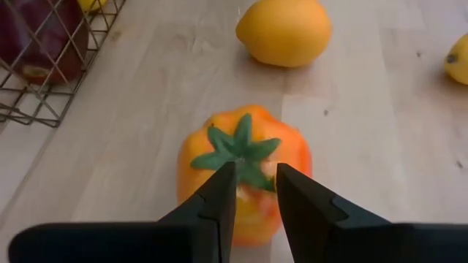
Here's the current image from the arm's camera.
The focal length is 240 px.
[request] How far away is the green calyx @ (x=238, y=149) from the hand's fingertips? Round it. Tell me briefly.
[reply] Distance from the fingertips to the green calyx @ (x=238, y=149): 2 centimetres.
